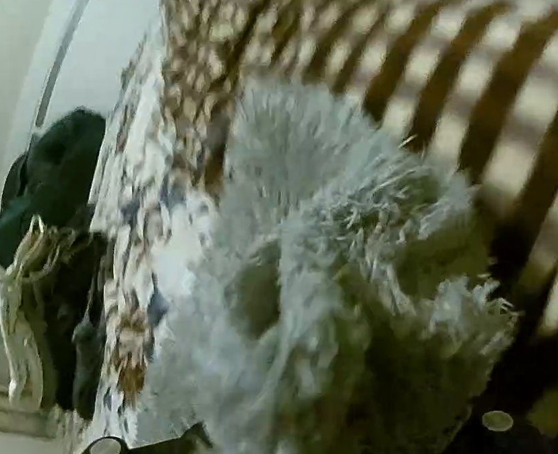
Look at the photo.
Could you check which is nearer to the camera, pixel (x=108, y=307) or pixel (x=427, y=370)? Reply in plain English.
Pixel (x=427, y=370) is the nearer one.
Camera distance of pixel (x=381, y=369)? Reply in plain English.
Depth: 7.8 cm.
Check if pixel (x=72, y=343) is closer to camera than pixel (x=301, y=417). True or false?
false
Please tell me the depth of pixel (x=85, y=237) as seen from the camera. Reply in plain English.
It's about 78.8 cm away.
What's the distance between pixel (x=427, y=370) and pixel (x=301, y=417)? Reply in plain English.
2.8 cm or so.
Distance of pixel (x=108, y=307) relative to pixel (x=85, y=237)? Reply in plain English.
About 21.3 cm apart.
